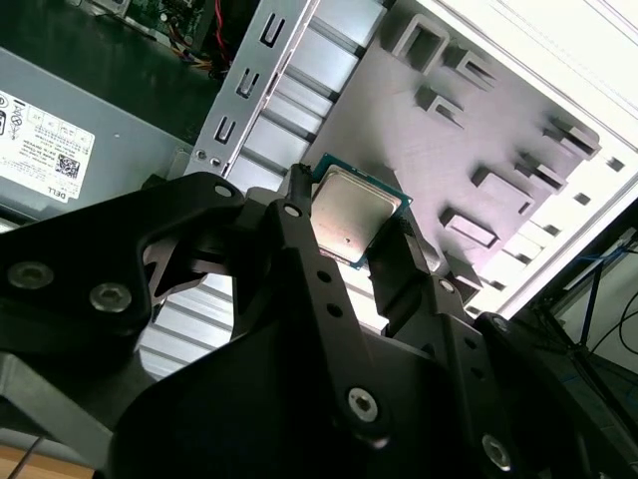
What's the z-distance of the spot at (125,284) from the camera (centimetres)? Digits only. 7.0
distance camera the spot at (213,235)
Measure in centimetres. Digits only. 10.5
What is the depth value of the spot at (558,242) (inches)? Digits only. 15.9
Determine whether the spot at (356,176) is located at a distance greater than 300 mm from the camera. No
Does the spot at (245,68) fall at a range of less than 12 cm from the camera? No
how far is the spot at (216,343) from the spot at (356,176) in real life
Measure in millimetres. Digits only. 385
